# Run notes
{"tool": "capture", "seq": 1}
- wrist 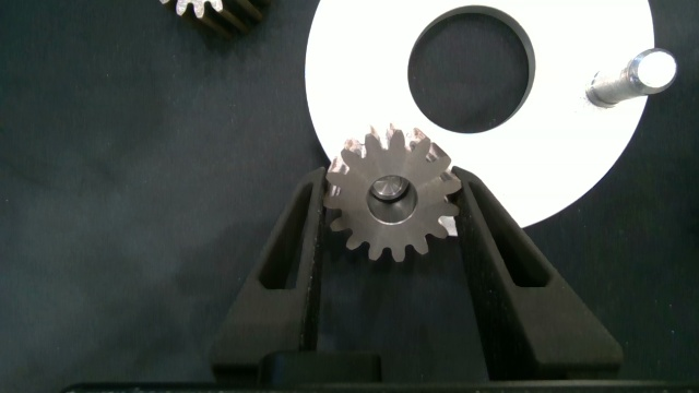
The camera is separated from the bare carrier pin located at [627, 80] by 114 millimeters.
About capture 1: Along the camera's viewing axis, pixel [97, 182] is 168 millimeters out.
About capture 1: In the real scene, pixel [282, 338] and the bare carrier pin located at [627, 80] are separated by 129 millimeters, point to point.
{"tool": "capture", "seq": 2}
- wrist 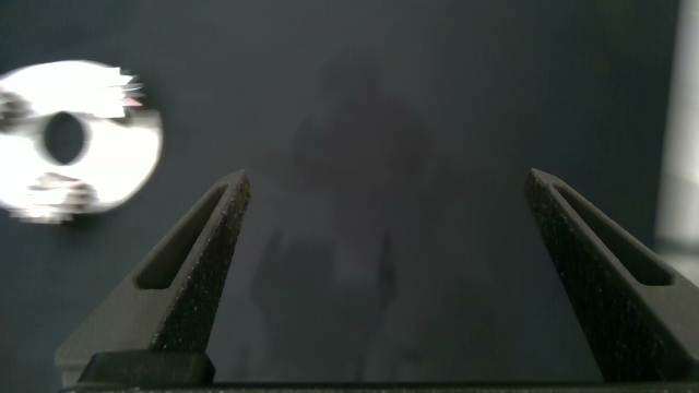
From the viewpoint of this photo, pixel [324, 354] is 316 millimeters away.
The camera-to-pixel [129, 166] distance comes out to 304 millimeters.
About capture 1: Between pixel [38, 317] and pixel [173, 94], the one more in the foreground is pixel [173, 94].
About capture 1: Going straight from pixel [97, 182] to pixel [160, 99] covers 52 millimeters.
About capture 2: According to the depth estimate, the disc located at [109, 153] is 305 millimeters from the camera.
